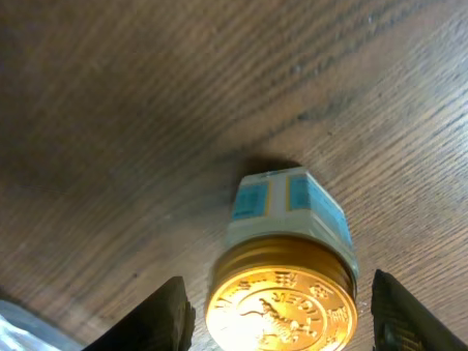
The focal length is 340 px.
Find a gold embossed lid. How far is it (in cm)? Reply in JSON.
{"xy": [282, 311], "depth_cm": 9.0}
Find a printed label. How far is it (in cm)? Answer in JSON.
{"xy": [252, 194], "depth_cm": 11.4}
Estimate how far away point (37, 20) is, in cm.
10.5
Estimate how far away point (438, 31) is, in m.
0.100
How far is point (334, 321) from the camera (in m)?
0.090
